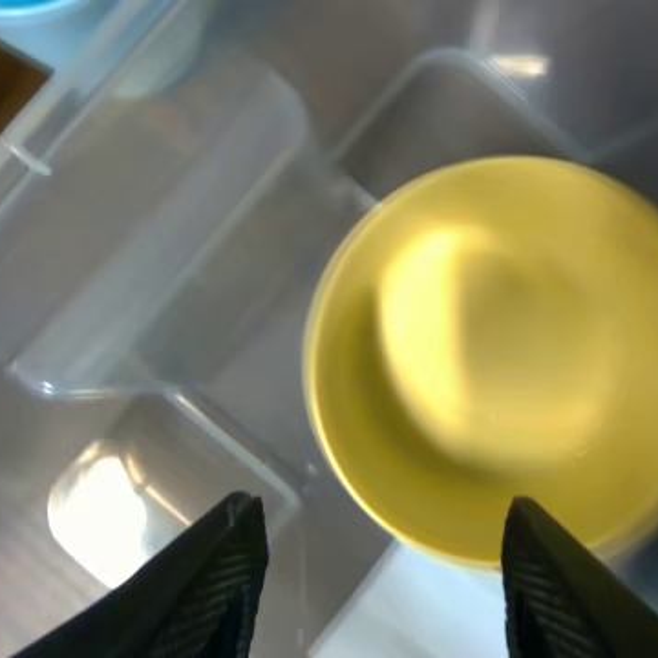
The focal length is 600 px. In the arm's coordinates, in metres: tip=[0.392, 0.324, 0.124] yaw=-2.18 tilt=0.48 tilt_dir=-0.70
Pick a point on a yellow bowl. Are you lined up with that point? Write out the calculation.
Yellow bowl: at (518, 364)
Spot straight below the gripper: (363, 451)
Error right in the picture ≈ 0.058 m
Error up in the picture ≈ 0.027 m
Picture right, in the arm's axes = (cos(yaw), sin(yaw)) = (cos(-2.18), sin(-2.18)) = (-0.572, -0.820)
Picture up, in the arm's axes = (-sin(yaw), cos(yaw)) = (0.820, -0.572)
Move = error right × picture right + error up × picture up = 0.058 × (-0.572, -0.820) + 0.027 × (0.820, -0.572) = (-0.011, -0.063) m
Target = tip + move = (0.392, 0.324) + (-0.011, -0.063) = (0.381, 0.261) m
Distance to move = √((-0.011)² + (-0.063)²) = 0.064 m
Lined up (within 0.02 m)? 0.064 ≥ 0.02, so no
